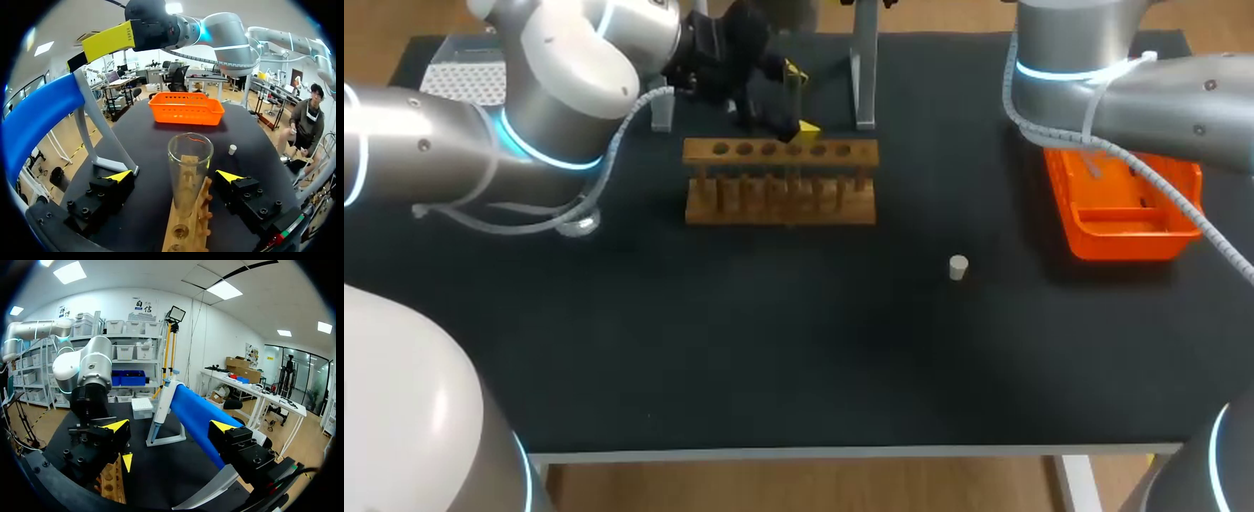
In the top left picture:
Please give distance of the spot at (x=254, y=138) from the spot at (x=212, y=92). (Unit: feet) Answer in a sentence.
The direct distance between the spot at (x=254, y=138) and the spot at (x=212, y=92) works out to 11.2 feet.

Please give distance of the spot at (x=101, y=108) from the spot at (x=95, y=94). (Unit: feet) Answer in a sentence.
The direct distance between the spot at (x=101, y=108) and the spot at (x=95, y=94) works out to 4.8 feet.

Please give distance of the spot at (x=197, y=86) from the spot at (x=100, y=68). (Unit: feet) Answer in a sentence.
The direct distance between the spot at (x=197, y=86) and the spot at (x=100, y=68) works out to 15.3 feet.

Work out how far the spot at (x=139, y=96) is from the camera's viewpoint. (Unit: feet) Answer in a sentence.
Looking through the camera, the spot at (x=139, y=96) is about 10.3 feet away.

